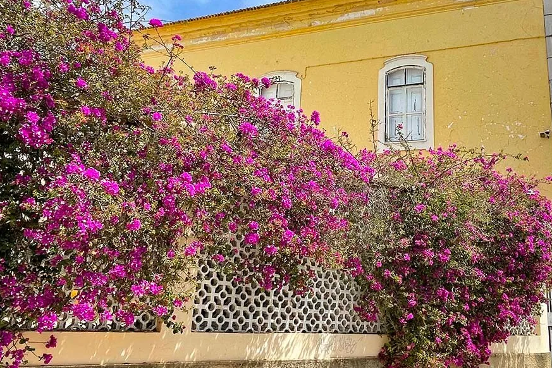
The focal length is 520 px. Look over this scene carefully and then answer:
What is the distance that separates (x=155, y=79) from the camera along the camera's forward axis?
3440 mm

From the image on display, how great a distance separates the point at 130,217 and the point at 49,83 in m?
0.82

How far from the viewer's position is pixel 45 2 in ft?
10.3

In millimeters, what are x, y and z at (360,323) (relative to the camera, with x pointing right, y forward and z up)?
(852, 5284, -1404)

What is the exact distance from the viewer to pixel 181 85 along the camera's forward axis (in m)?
3.84

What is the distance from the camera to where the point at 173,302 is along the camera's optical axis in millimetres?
3284

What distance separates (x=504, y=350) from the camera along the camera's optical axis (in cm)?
706

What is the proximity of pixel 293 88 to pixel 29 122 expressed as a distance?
31.3 feet

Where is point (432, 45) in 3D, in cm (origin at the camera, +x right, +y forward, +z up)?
(329, 1064, 289)

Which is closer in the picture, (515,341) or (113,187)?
(113,187)

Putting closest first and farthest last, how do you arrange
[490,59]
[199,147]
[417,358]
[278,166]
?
[199,147] → [278,166] → [417,358] → [490,59]

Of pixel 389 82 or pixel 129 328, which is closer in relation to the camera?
pixel 129 328

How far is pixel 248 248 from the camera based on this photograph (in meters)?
4.28

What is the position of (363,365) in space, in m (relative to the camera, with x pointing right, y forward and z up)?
(0.86, 5.18, -1.78)

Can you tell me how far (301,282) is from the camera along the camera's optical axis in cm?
431

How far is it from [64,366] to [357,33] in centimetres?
980

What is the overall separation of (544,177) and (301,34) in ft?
19.9

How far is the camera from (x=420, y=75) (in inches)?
421

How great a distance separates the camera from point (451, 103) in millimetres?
10278

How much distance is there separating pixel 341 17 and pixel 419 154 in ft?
17.6

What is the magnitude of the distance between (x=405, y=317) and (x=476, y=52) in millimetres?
6954

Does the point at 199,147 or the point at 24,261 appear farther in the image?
the point at 199,147

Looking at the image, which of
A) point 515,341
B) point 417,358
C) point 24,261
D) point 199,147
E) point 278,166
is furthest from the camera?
point 515,341
